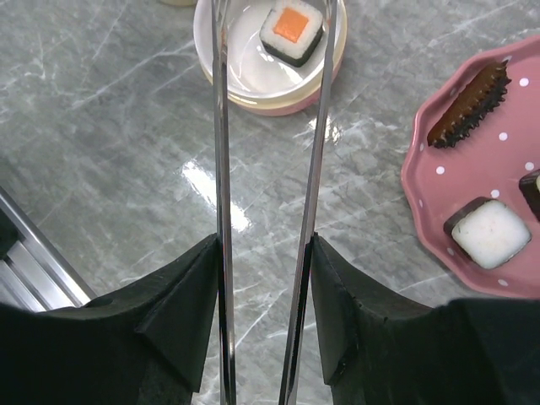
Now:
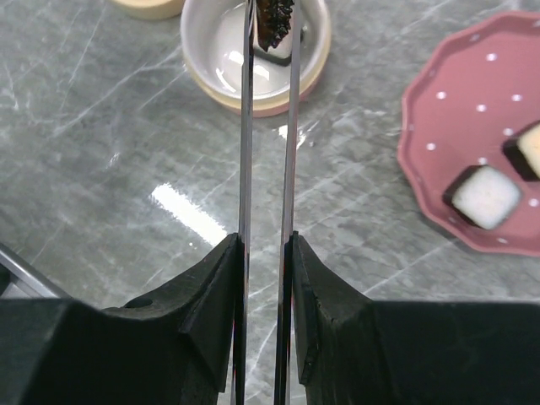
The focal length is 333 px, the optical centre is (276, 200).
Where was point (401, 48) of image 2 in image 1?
[425, 61]
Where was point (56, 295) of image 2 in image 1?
[54, 261]
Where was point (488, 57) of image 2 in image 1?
[521, 82]
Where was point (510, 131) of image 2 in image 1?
[532, 166]
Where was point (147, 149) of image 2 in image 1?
[155, 133]
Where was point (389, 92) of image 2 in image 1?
[405, 106]
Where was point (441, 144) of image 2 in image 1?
[451, 169]
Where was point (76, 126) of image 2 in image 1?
[93, 101]
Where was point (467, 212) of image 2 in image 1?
[465, 246]
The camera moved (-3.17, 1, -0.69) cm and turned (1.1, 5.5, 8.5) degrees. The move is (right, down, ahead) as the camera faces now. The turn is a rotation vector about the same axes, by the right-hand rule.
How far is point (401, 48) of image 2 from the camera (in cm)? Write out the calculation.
Match in image 1: (425, 61)
Lens distortion: small
With the camera's turn undone = (425, 61) rotated by (-1.1, -5.5, -8.5) degrees = (367, 56)
Parallax in x = 367 - 401 = -34 px
Pixels from centre = 367 - 276 = 91 px
Depth = (focal length * move right - pixels from centre * move ahead) / parallax = (333 * (-3.17) - 91 * (-0.69)) / (-34) = (-1055.61 - (-62.79)) / (-34) = -992.82 / (-34) = 29.2 cm
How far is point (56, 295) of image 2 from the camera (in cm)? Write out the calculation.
Match in image 1: (54, 261)
Lens distortion: small
With the camera's turn undone = (54, 261) rotated by (-1.1, -5.5, -8.5) degrees = (17, 309)
Parallax in x = 17 - 56 = -39 px
Pixels from centre = 17 - 276 = -259 px
Depth = (focal length * move right - pixels from centre * move ahead) / parallax = (333 * (-3.17) - (-259) * (-0.69)) / (-39) = (-1055.61 - 178.71) / (-39) = -1234.32 / (-39) = 31.6 cm
